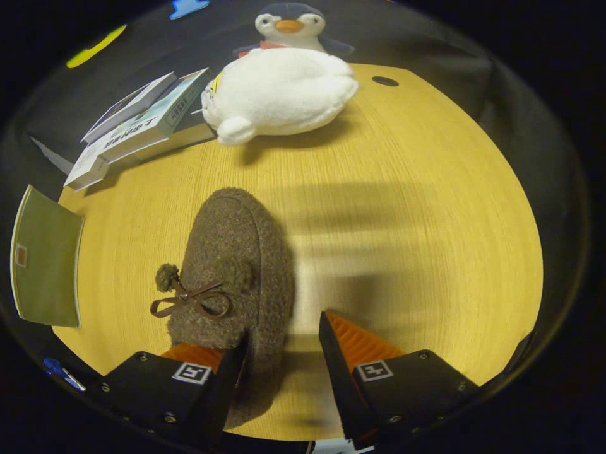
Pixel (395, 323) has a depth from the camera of 16 centimeters.
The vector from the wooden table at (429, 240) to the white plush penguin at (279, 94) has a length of 22 centimeters.
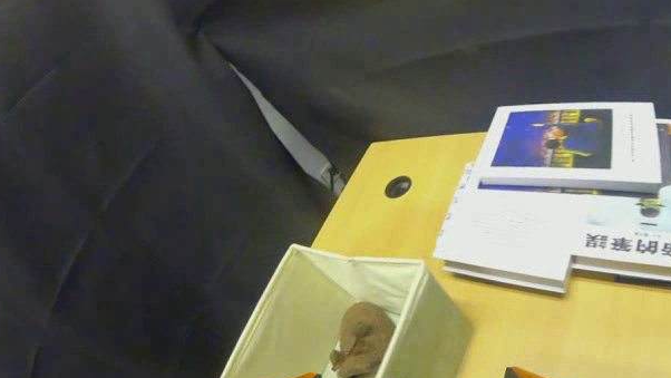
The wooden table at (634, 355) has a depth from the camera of 24 centimeters.
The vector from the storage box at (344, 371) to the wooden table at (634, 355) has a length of 34 centimeters.
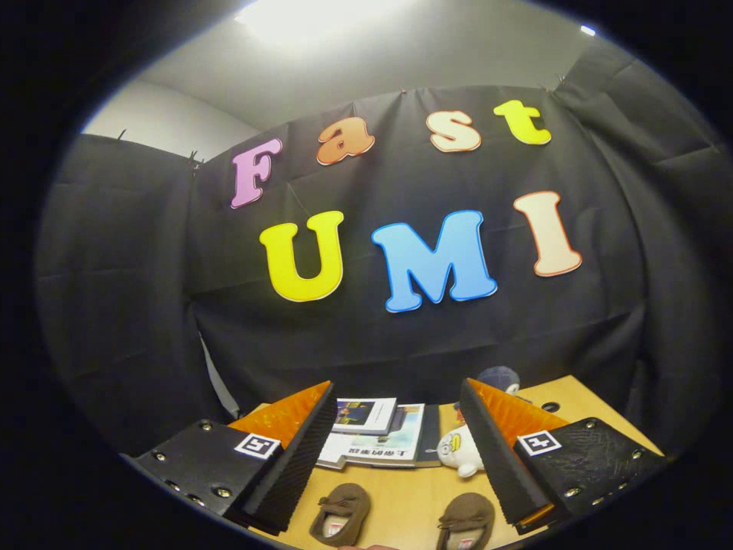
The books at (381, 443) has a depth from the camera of 44 centimeters.
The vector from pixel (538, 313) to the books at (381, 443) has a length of 61 centimeters.
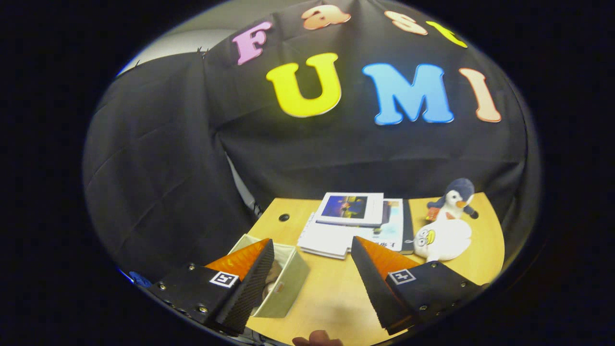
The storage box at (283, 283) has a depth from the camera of 28 centimeters.
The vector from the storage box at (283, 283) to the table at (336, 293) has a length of 18 centimeters.
